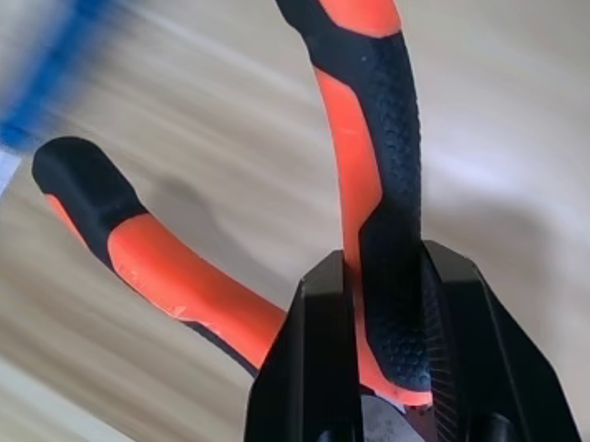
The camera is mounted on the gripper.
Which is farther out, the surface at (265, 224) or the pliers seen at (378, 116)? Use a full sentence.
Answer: From the camera's viewpoint, the farther of the surface at (265, 224) and the pliers seen at (378, 116) is the surface at (265, 224).
